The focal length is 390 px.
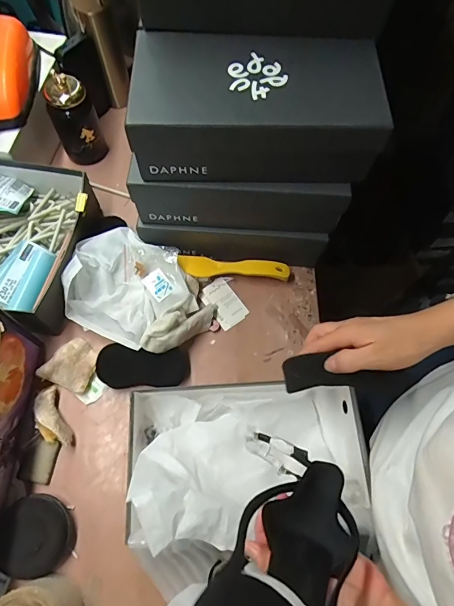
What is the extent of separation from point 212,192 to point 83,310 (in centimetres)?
27.0

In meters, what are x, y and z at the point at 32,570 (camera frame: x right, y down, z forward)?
(-0.242, 0.333, 0.487)

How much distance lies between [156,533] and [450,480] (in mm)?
265

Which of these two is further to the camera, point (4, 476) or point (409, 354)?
point (4, 476)

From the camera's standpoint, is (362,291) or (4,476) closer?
(4,476)

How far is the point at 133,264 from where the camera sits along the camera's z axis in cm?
61.5

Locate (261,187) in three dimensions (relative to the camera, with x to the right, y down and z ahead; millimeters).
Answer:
(46, -152, 515)

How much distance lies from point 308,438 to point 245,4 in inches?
22.09

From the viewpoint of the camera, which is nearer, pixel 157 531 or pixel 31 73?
pixel 157 531

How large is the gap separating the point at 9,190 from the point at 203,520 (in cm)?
58.0

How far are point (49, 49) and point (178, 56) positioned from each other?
0.394 m

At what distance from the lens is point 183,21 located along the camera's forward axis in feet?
1.551

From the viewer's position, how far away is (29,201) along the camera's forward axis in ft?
2.206

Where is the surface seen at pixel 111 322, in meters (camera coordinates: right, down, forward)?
(-0.182, 0.031, 0.615)

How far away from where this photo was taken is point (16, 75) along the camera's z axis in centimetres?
62.7

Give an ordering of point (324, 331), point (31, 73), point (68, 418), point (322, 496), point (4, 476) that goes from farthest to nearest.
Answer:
point (31, 73)
point (68, 418)
point (4, 476)
point (324, 331)
point (322, 496)

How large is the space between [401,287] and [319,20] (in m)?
0.819

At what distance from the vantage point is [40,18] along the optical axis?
75.3 centimetres

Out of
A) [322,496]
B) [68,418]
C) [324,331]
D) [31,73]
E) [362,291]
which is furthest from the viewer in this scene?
[362,291]

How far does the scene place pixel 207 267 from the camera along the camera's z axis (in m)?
0.646

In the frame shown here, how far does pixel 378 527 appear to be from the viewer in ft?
1.309

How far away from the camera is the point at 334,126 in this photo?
0.427 meters

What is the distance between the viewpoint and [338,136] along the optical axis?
43.8 cm
